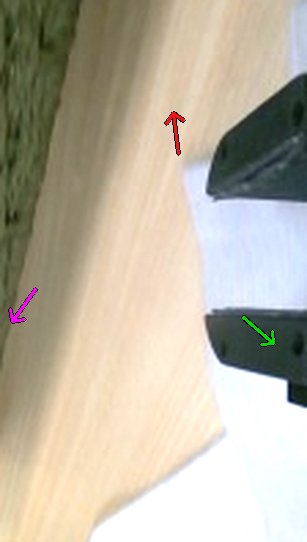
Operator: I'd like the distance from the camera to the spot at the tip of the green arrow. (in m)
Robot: 0.08 meters
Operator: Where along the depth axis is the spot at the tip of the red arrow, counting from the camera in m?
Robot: 0.15 meters
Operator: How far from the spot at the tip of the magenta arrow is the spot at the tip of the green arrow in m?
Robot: 0.15 meters
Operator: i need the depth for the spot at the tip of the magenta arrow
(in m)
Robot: 0.21 meters
